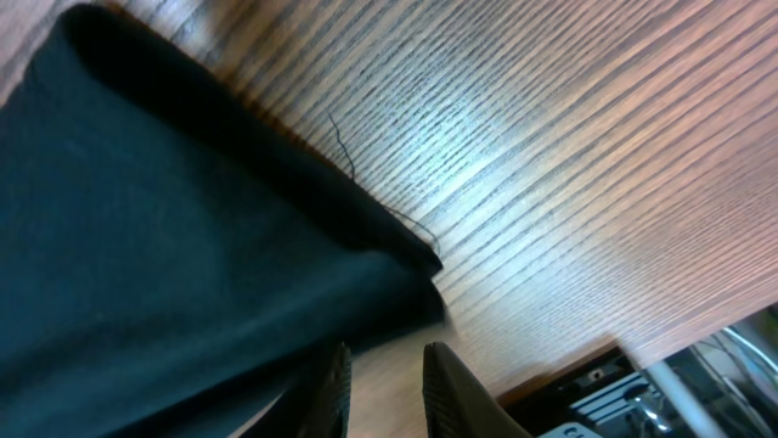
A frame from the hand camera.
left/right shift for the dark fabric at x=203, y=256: Left by 7 centimetres
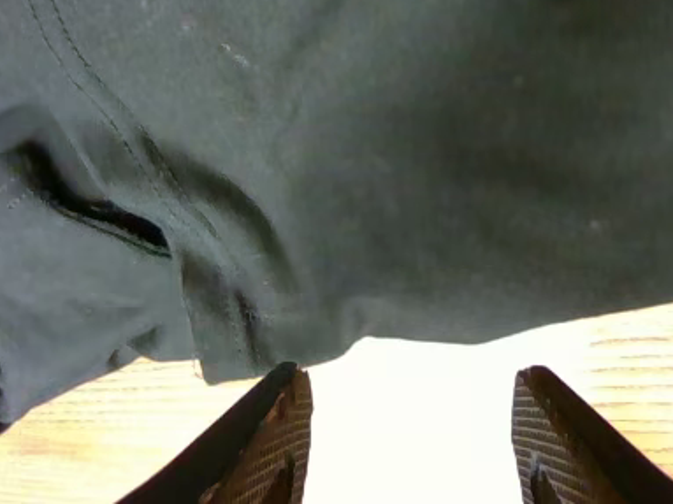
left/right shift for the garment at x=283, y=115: Left by 4 centimetres
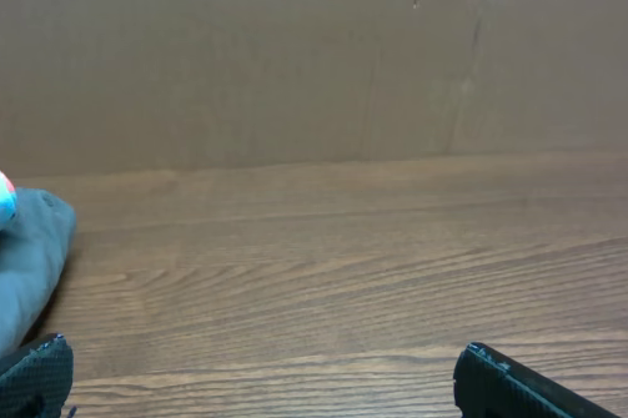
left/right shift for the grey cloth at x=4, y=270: Left by 19 centimetres
